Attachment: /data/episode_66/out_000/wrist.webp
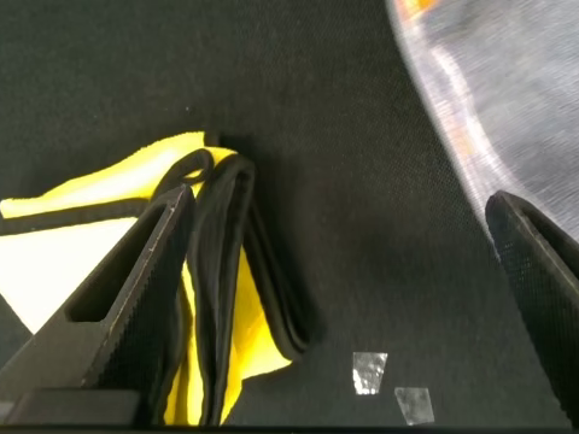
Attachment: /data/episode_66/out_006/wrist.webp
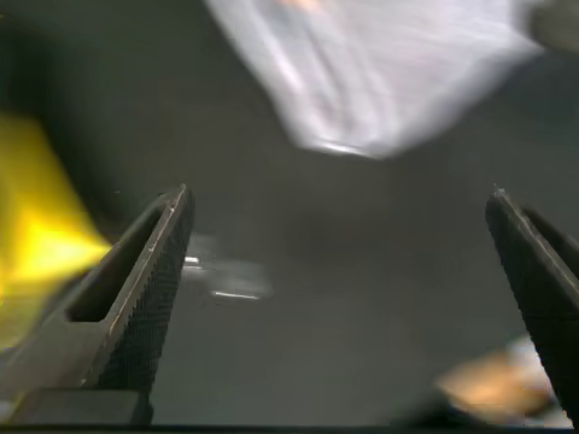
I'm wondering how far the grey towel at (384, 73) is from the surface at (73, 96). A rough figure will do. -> 18 cm
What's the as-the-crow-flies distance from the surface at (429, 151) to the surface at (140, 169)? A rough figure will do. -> 19 cm
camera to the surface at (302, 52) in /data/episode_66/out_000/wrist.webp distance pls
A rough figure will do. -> 22 cm
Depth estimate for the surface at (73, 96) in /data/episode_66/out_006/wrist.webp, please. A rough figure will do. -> 22 cm
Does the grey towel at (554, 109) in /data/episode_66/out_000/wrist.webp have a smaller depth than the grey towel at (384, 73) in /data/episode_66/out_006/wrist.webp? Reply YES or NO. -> YES
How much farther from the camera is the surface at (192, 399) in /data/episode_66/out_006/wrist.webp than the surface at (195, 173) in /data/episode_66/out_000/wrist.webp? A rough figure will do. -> 10 cm
